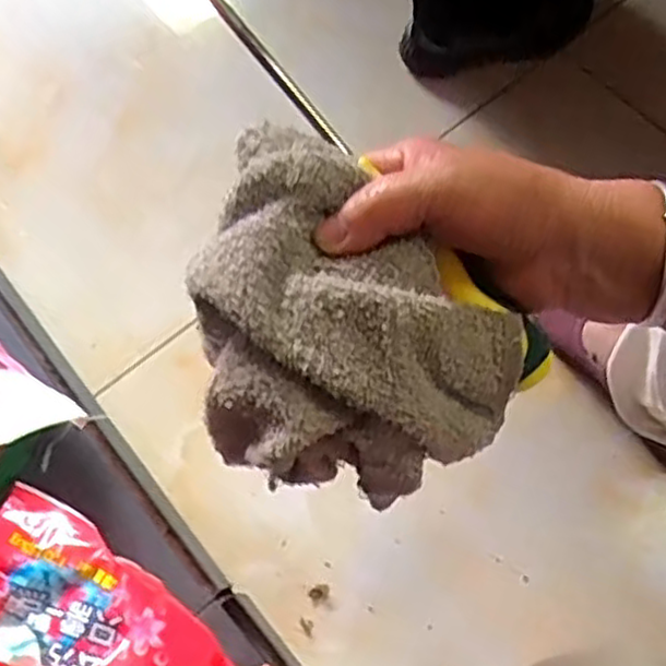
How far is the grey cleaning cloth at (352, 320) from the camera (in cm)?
29.4
